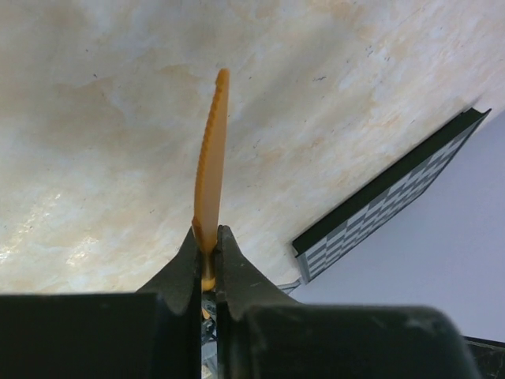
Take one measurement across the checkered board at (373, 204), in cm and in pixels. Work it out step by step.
Actual size ≈ 31.8 cm
Opposite edges: (299, 263), (485, 117)
Apparent size = √((485 - 299)² + (263 - 117)²) = 236 px
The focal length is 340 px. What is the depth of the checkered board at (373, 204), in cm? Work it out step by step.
Depth = focal length × actual size / apparent size = 340 × 31.8 / 236 = 45.8 cm
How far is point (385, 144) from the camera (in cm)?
36.4
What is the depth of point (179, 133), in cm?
16.4
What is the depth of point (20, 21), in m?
0.092
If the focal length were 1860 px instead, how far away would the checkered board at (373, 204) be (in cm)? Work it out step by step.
Depth = focal length × actual size / apparent size = 1860 × 31.8 / 236 = 250.6 cm
